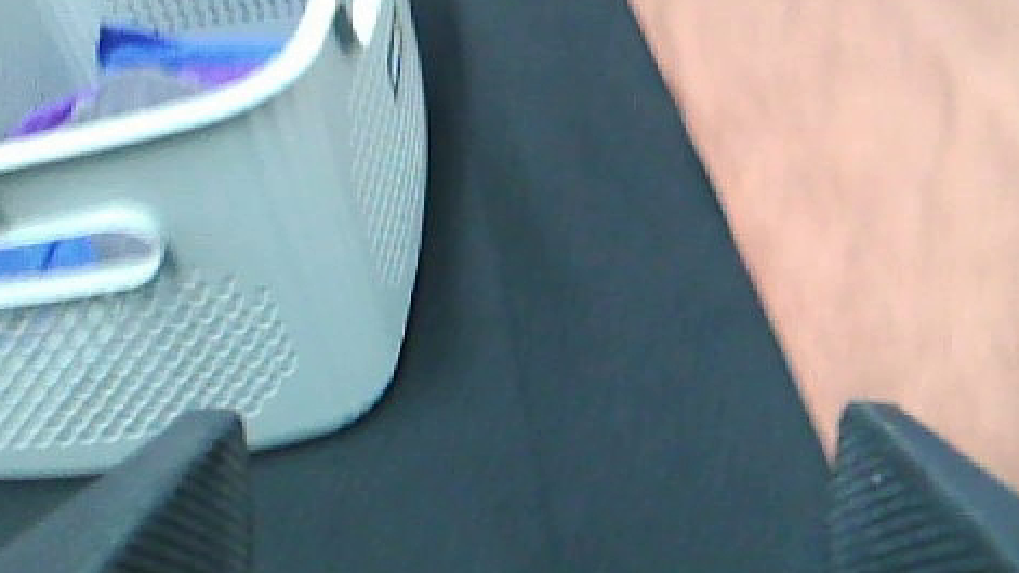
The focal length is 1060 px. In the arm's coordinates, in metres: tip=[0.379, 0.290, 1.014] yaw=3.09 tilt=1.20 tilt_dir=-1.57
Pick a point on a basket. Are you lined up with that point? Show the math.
Basket: at (245, 210)
Going straight down, the gripper lands: below the picture
Offset right in the picture ≈ -0.116 m
Offset up in the picture ≈ 0.204 m
Picture right, in the arm's axes = (cos(yaw), sin(yaw)) = (cos(3.09), sin(3.09)) = (-0.999, 0.052)
Picture up, in the arm's axes = (-sin(yaw), cos(yaw)) = (-0.052, -0.999)
Move = offset right * picture right + offset up * picture up = -0.116 * (-0.999, 0.052) + 0.204 * (-0.052, -0.999) = (0.105, -0.210) m
New position = tip + move = (0.379, 0.290) + (0.105, -0.210) = (0.484, 0.080) m
Length of the move = sqrt(0.105^2 + (-0.210)^2) = 0.235 m
Lined up (within 0.02 m)? 0.235 >= 0.02, so no
